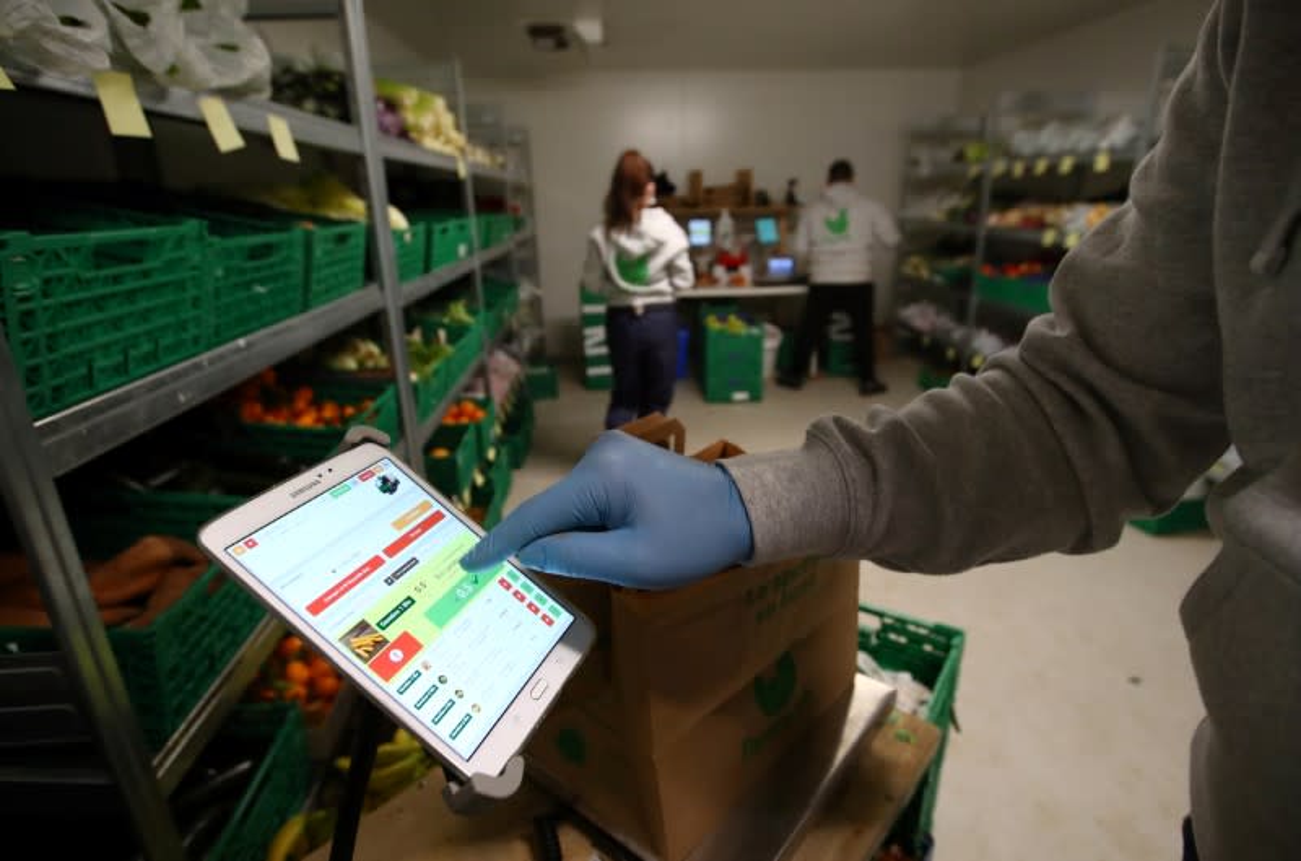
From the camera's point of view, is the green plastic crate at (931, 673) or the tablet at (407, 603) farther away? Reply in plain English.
Between the tablet at (407, 603) and the green plastic crate at (931, 673), the object deeper in the scene is the green plastic crate.

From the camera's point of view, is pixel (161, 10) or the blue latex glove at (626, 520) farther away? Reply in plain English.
Between the blue latex glove at (626, 520) and pixel (161, 10), the object deeper in the scene is pixel (161, 10).

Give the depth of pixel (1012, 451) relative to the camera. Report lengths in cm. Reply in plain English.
From where the picture was taken, pixel (1012, 451) is about 48.1 cm away.

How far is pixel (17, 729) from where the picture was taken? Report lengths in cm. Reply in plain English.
The range from the camera to pixel (17, 729) is 50.8 cm.

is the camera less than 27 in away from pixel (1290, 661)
Yes.

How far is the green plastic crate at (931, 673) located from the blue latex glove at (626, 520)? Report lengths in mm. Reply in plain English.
The distance from the green plastic crate at (931, 673) to the blue latex glove at (626, 520) is 653 mm.

